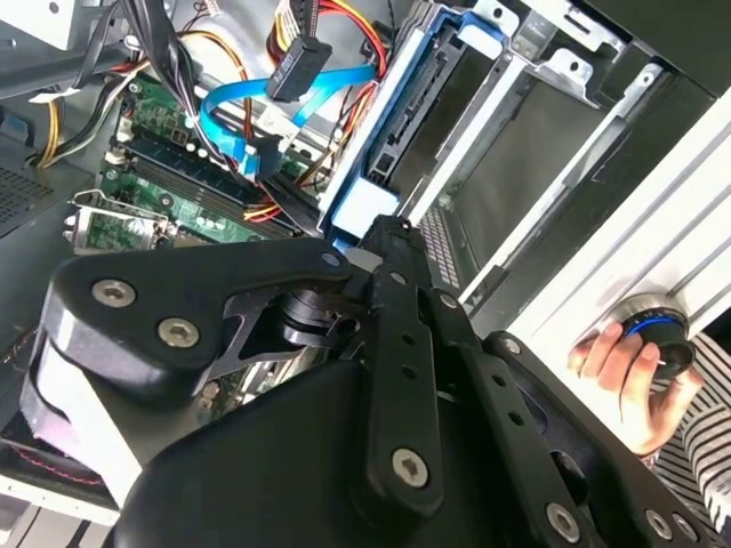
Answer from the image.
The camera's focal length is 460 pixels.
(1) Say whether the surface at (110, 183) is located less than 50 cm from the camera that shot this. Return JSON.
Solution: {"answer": true}
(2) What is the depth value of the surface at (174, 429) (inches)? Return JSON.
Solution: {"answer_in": 2.6}
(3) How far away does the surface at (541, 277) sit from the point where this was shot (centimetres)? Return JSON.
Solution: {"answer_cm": 20.1}
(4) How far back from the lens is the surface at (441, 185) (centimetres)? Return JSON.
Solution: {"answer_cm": 20.0}
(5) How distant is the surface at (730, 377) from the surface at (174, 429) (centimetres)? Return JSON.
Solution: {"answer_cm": 72.7}
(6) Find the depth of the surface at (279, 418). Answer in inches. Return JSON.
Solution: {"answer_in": 2.7}
